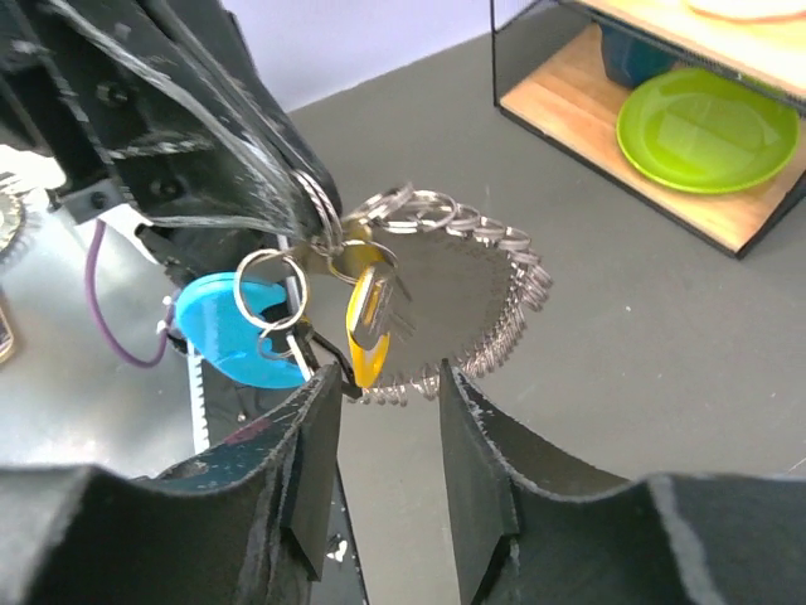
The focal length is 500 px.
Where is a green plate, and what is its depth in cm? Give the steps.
Position in the image: (695, 131)
Endpoints: (624, 103), (782, 167)
Size in pixels = √((782 − 624)² + (167 − 103)²) = 170 px
Actual size ≈ 14.8 cm
Distance from the camera = focal length × actual size ÷ size in pixels = 500 × 14.8 ÷ 170 = 43.5 cm
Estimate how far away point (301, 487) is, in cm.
8.6
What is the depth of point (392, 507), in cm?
40.5
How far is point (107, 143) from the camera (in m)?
0.146
